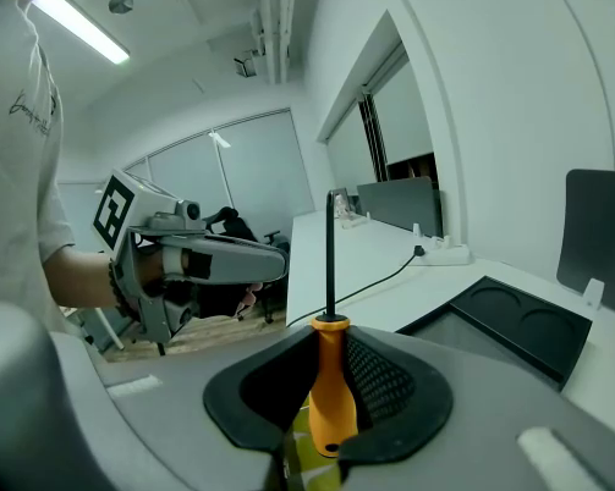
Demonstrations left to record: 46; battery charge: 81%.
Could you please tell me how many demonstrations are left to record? 46 demonstrations
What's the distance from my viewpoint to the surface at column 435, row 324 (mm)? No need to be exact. 229 millimeters
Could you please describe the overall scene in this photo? A gripper with black, textured jaws holds a tool with an orange handle and a dark shaft in a bright, white-walled room. On the left, a person in a white shirt has a hand in another gripper device that carries a square black-and-white marker. A long white table with a black tray and a power strip runs along the wall on the right.
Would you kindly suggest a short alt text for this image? Wide-angle view of a gripper holding a hand tool beside a long white table, with a person using a similar device nearby.
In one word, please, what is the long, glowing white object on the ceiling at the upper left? Light
